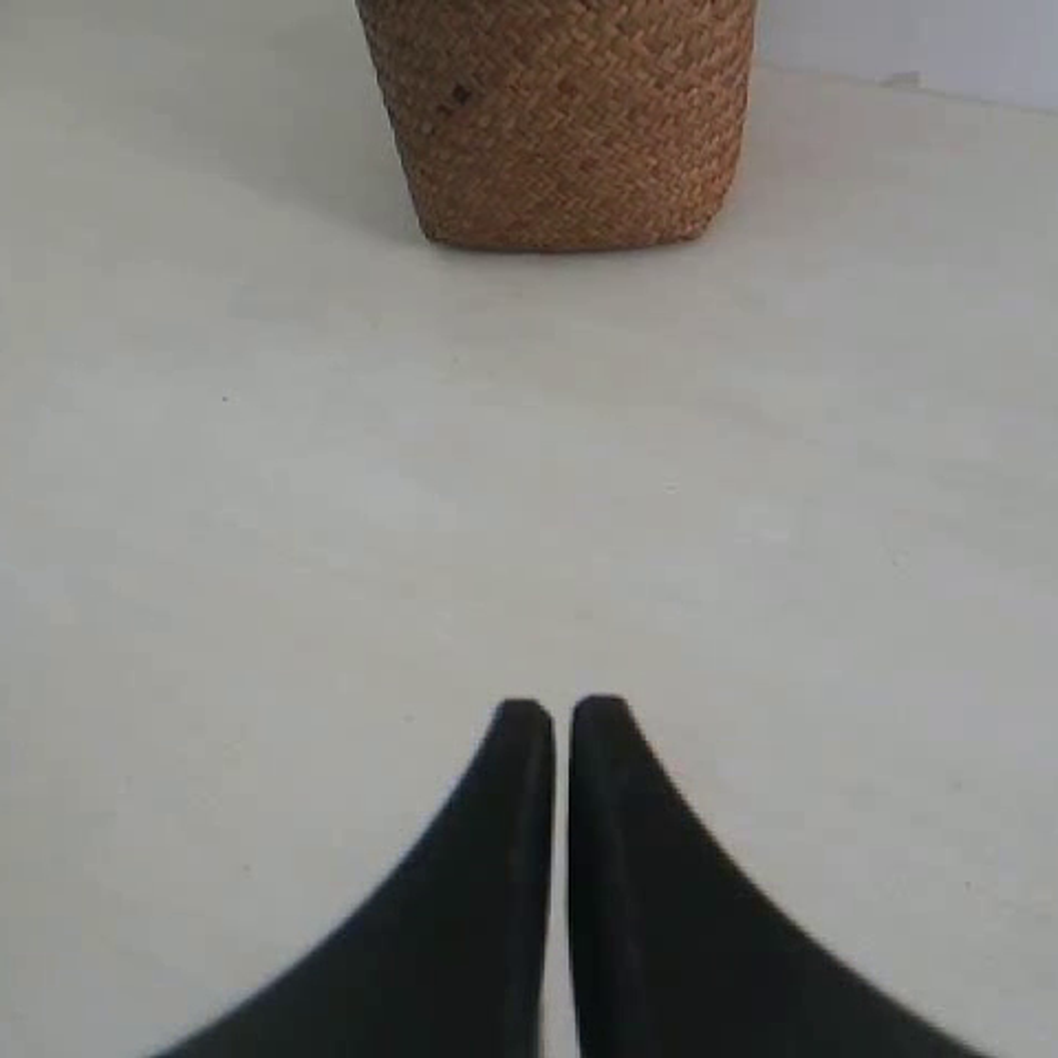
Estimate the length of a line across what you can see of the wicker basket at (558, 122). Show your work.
Physical size ≈ 18.1 cm
Opposite edges: (393, 125), (741, 125)
Apparent size = 741 - 393 = 348 px
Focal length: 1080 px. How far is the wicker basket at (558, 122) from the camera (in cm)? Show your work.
Distance from the camera = focal length × physical size / apparent size = 1080 × 18.1 / 348 = 56.2 cm
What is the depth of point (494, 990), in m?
0.065
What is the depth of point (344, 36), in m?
0.800
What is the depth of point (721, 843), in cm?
37.5
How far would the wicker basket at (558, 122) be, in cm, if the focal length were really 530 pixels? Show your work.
Distance from the camera = focal length × physical size / apparent size = 530 × 18.1 / 348 = 27.6 cm
